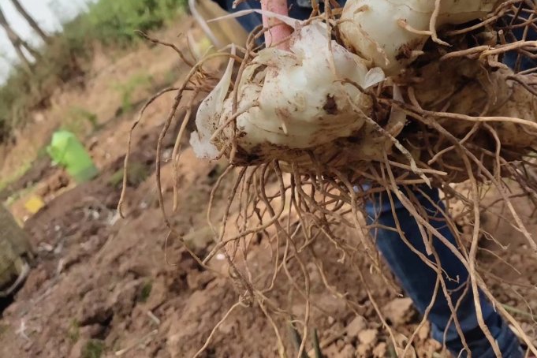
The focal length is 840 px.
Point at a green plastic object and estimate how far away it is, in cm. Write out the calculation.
Pixel: (72, 156)
Edge pixels: (53, 134), (91, 178)
Span in pixels = √((91 − 53)² + (178 − 134)²) = 58 px
True span ≈ 30.0 cm
Distance = focal length × true span ÷ span in pixels = 840 × 30.0 ÷ 58 = 434.5 cm
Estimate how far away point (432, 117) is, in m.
1.653
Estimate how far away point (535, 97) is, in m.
1.723
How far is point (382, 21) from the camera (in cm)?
158.8
